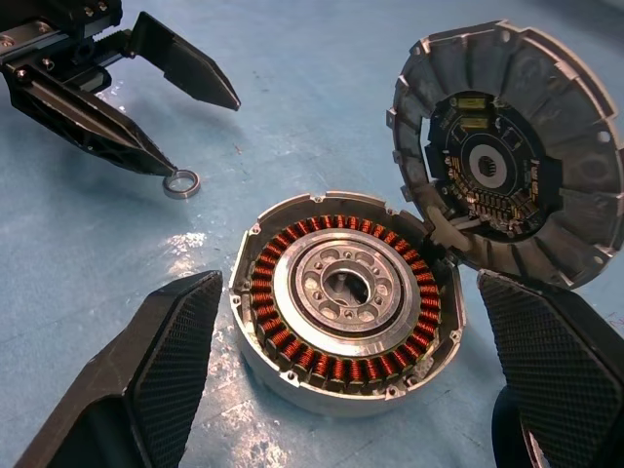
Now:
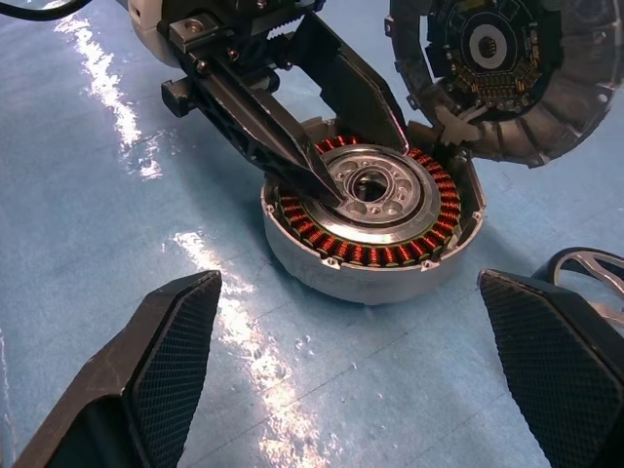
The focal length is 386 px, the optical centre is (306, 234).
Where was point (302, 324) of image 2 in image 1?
[261, 426]
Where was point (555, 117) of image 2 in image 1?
[546, 256]
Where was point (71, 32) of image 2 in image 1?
hidden
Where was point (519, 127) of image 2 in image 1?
[509, 252]
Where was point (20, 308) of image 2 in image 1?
out of view
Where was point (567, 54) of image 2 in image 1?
[567, 203]
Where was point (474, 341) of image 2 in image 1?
[440, 456]
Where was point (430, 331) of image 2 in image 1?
[396, 442]
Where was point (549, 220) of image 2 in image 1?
hidden
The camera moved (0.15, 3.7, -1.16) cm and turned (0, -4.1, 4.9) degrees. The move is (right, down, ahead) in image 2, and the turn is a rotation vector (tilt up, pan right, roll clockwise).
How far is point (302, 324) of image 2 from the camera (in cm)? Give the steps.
In image 1: (261, 426)
Lens distortion: small
Without the rotation = (261, 426) rotated by (0, 4.1, -4.9) degrees = (305, 427)
Parallax in y = 427 - 324 = 103 px
Pixels from centre = 427 - 234 = 193 px
Depth = (focal length * move down - pixels from centre * move ahead) / parallax = (386 * 3.7 - 193 * (-1.16)) / 103 = (1428.2 - (-223.88)) / 103 = 1652.08 / 103 = 16.0 cm
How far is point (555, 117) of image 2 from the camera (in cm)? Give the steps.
In image 1: (546, 256)
Lens distortion: small
Without the rotation = (546, 256) rotated by (0, 4.1, -4.9) degrees = (587, 234)
Parallax in y = 234 - 117 = 117 px
Pixels from centre = 234 - 234 = 0 px
Depth = (focal length * move down - pixels from centre * move ahead) / parallax = (386 * 3.7 - 0 * (-1.16)) / 117 = (1428.2 - 0) / 117 = 1428.2 / 117 = 12.2 cm
